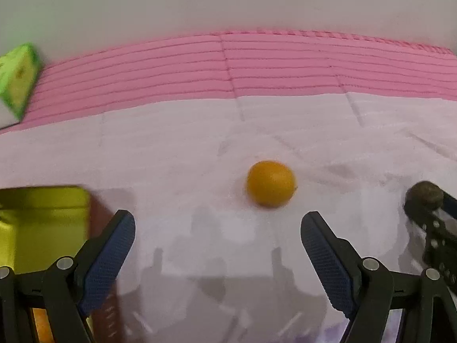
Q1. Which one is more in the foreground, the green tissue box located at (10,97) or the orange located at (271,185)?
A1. orange

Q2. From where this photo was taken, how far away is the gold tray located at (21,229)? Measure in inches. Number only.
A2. 7

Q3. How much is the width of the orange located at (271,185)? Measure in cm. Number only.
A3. 4

